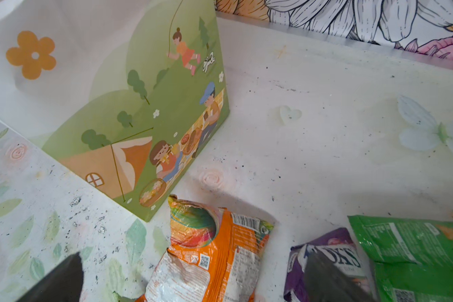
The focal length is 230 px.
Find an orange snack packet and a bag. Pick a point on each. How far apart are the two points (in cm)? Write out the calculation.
Orange snack packet: pixel (205, 274), depth ≈ 22.5 cm
Bag: pixel (91, 60), depth ≈ 15.8 cm
Offset in the image plane ≈ 19.6 cm
Depth offset = 22.5 - 15.8 = 6.7 cm
Distance = √(offset in the image plane² + depth offset²) = √(19.6² + 6.7²) = 20.7 cm
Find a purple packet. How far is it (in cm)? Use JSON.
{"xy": [334, 244], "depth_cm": 24.2}
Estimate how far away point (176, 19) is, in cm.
20.5
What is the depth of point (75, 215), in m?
0.348
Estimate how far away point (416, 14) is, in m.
0.350
